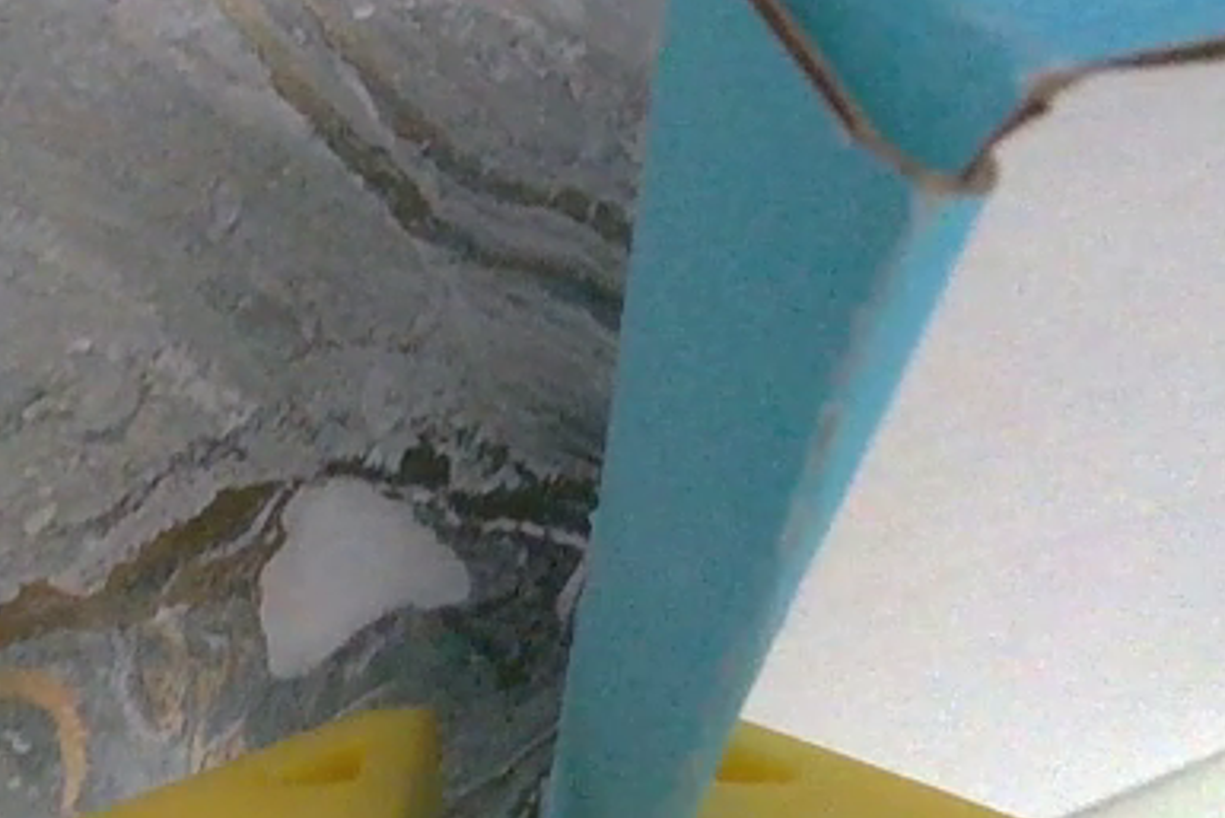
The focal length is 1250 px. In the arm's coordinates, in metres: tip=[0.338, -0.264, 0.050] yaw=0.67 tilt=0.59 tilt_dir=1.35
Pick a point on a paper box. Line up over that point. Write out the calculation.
Paper box: pixel (898, 30)
Going straight down, the gripper lands at: (367, 634)
Gap right in the image ≈ -0.002 m
Gap up in the image ≈ 0.050 m
Image right, in the arm's axes = (cos(yaw), sin(yaw)) = (cos(0.67), sin(0.67)) = (0.784, 0.621)
Image up, in the arm's axes = (-sin(yaw), cos(yaw)) = (-0.621, 0.784)
Move = gap right * image right + gap up * image up = -0.002 * (0.784, 0.621) + 0.050 * (-0.621, 0.784) = (-0.033, 0.038) m
Goal = tip + move = (0.338, -0.264) + (-0.033, 0.038) = (0.305, -0.226) m
Distance to move = sqrt((-0.033)^2 + 0.038^2) = 0.050 m
Lined up before moving (within 0.02 m)? 0.050 >= 0.02, so no
